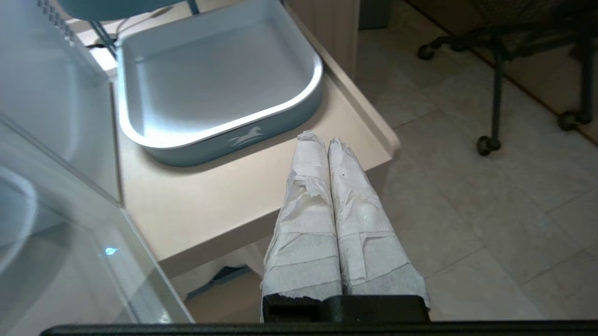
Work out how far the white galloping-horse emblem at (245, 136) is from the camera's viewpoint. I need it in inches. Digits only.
19.3
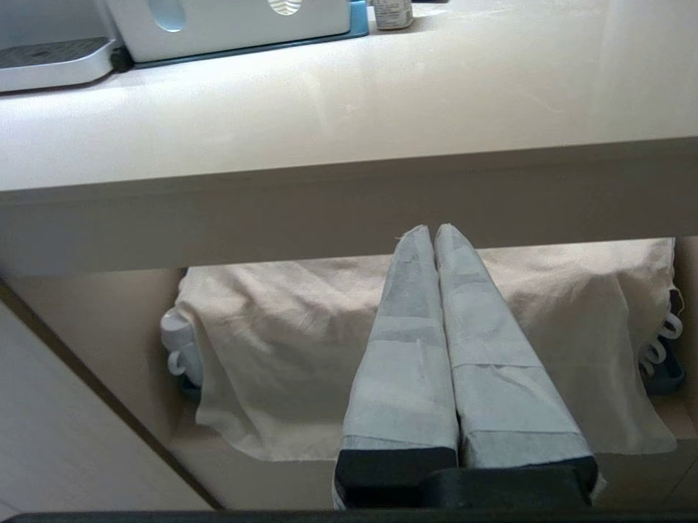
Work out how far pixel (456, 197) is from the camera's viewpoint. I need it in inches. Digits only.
15.0
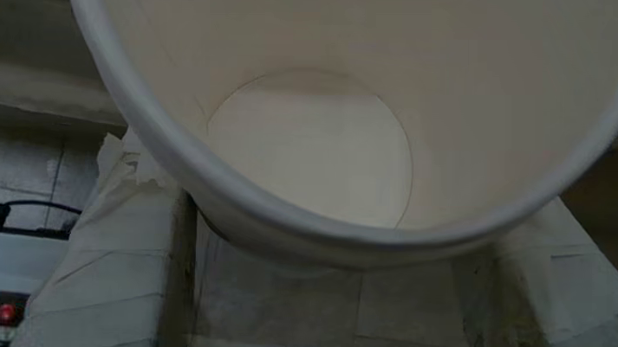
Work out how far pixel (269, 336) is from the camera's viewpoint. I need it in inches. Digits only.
46.5
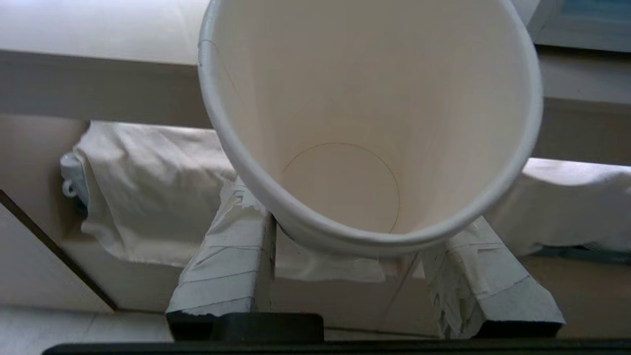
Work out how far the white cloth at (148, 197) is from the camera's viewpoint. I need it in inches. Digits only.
29.2
